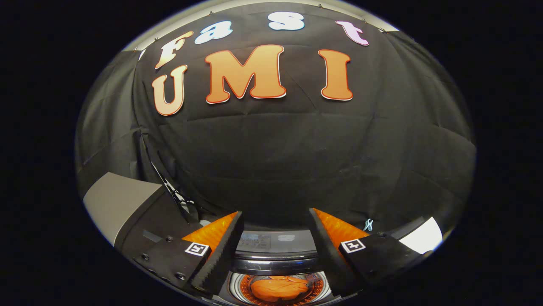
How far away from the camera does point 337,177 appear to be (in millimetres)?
698

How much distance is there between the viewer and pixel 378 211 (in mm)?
790

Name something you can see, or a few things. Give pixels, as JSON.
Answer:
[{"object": "washing machine", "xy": [275, 263]}, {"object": "round drum", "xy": [236, 288]}]

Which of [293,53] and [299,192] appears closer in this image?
[293,53]

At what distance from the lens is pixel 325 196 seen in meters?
0.763

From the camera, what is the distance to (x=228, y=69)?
0.490 m

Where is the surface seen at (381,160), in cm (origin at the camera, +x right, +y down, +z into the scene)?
(63.7, 3.8, 63.4)

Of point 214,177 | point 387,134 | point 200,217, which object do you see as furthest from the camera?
point 200,217

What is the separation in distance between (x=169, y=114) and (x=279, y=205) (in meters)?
0.945

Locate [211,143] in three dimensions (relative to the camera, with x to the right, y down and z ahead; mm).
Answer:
(-335, -72, 665)

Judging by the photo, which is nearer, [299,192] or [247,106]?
[247,106]

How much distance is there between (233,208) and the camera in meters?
0.876

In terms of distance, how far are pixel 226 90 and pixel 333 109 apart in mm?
506

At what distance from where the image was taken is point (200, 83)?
517 millimetres

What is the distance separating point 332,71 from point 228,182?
88.9 cm

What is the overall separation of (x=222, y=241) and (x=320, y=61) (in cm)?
72.5

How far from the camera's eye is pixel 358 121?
1.856ft

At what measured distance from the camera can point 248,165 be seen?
0.706 m
